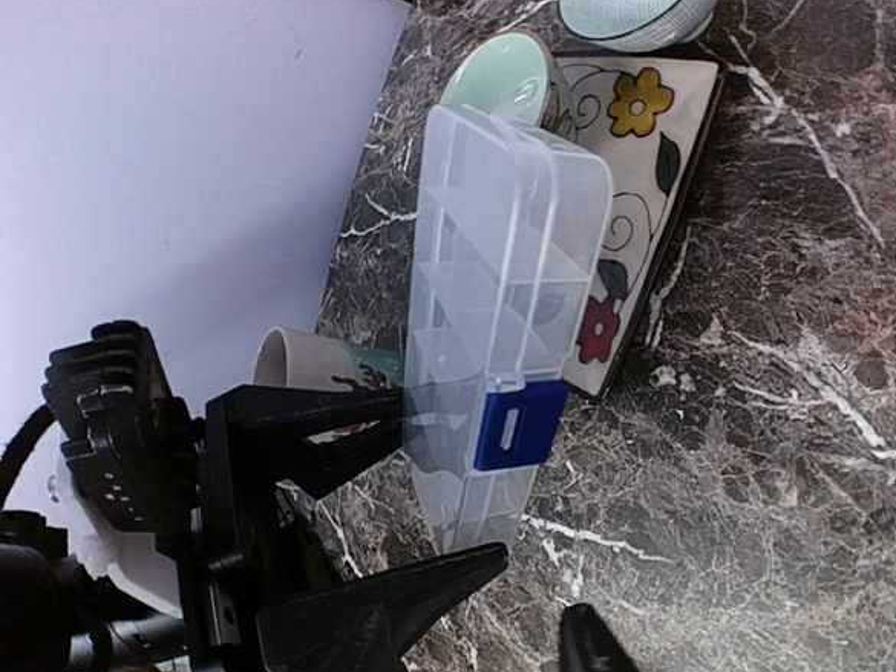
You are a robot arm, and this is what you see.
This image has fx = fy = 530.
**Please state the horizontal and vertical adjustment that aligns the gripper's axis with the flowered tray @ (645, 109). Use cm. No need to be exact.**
10 centimeters to the right, then 10 centimeters up

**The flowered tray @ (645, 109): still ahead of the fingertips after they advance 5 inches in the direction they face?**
Yep

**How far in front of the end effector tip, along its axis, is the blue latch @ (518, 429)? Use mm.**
Approx. 42 millimeters

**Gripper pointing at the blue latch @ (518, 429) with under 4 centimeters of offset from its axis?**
Yep

